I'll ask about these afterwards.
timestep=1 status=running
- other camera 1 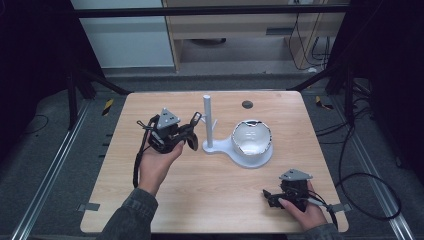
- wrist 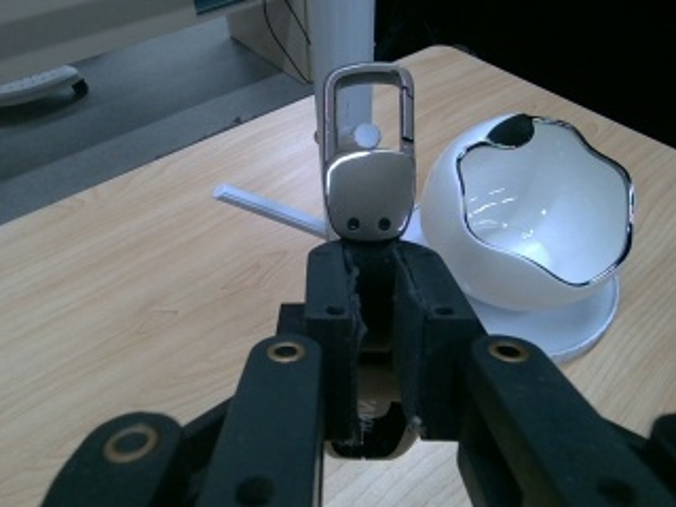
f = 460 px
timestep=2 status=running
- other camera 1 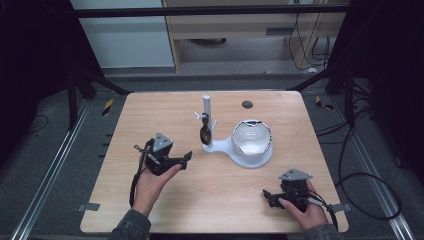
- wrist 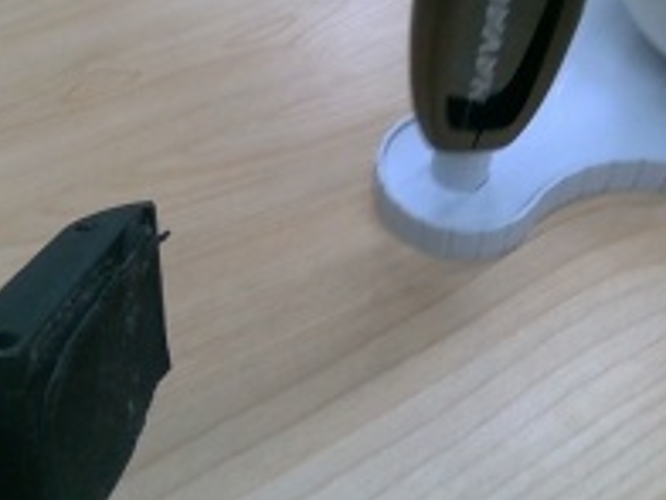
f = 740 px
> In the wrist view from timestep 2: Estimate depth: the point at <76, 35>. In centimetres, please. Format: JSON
{"answer_cm": 31.0}
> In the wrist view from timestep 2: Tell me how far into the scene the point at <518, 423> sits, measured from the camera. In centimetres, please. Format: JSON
{"answer_cm": 21.2}
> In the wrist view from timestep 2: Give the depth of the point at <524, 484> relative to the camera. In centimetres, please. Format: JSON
{"answer_cm": 20.2}
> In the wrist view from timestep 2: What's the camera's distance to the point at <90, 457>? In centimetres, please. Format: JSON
{"answer_cm": 7.7}
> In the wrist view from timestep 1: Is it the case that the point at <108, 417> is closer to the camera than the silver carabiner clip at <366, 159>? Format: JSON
{"answer": false}
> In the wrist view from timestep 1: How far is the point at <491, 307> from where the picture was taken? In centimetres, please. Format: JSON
{"answer_cm": 32.2}
